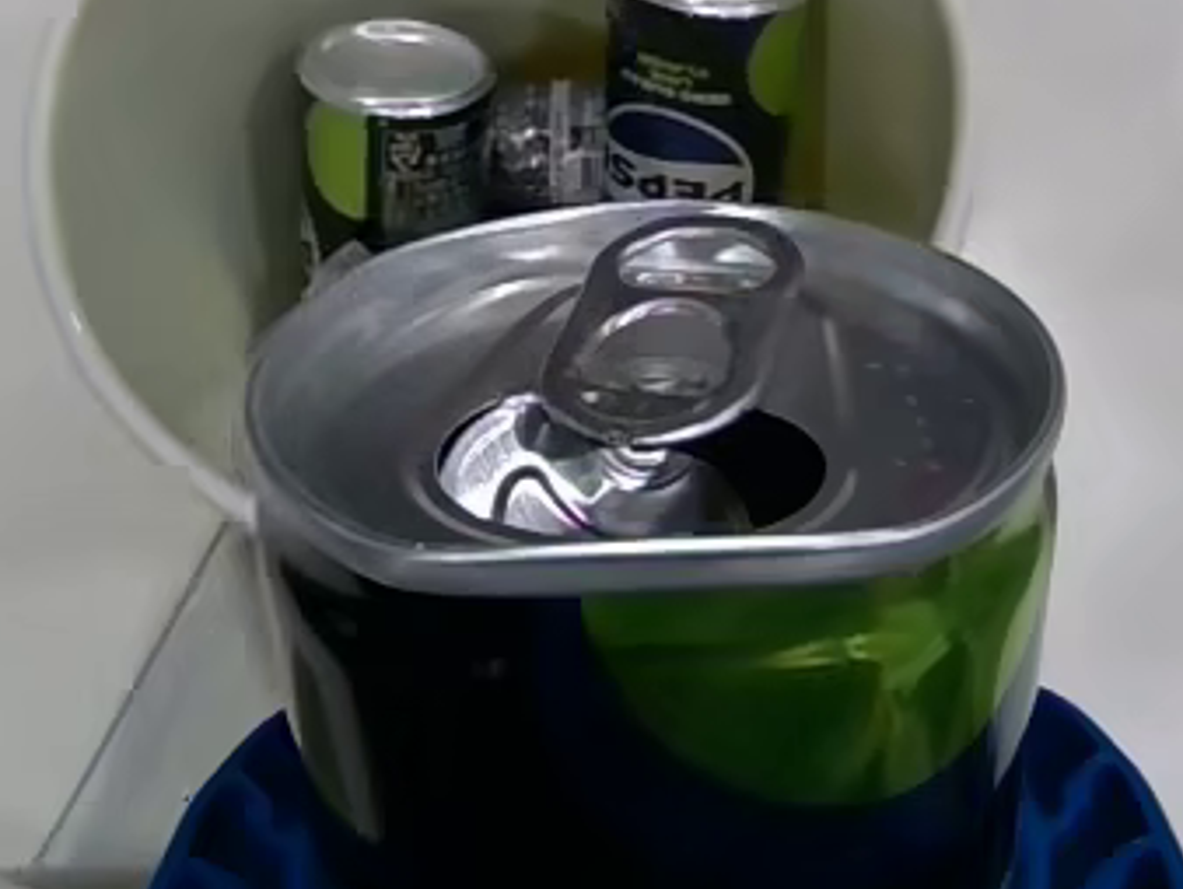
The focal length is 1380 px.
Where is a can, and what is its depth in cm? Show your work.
Pixel: (701, 50)
Opposite edges: (607, 60), (799, 67)
Apparent span = √((799 - 607)² + (67 - 60)²) = 192 px
Actual span ≈ 5.0 cm
Depth = focal length · actual span / apparent span = 1380 · 5.0 / 192 = 35.9 cm
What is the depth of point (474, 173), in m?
0.37
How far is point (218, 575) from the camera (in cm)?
49.2
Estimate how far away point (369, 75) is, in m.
0.36
